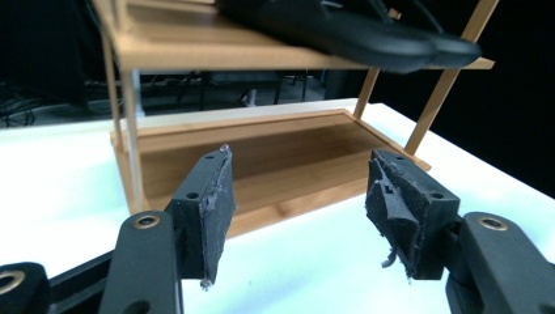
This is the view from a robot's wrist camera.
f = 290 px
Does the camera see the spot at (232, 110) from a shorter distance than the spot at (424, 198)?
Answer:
no
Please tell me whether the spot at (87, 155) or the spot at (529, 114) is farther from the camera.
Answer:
Between the spot at (87, 155) and the spot at (529, 114), the more distant from the lens is the spot at (529, 114).
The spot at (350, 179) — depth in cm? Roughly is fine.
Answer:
The camera depth at the spot at (350, 179) is 42 centimeters.
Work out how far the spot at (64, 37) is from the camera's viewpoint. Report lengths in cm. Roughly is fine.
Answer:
The spot at (64, 37) is at a depth of 117 centimeters.
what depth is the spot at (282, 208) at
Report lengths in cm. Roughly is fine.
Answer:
The distance from the camera to the spot at (282, 208) is 34 centimeters.
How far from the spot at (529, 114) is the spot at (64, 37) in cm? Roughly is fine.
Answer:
The estimated distance from the spot at (529, 114) to the spot at (64, 37) is 180 centimeters.
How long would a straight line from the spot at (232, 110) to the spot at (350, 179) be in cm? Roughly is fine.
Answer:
The actual distance between the spot at (232, 110) and the spot at (350, 179) is close to 28 centimeters.
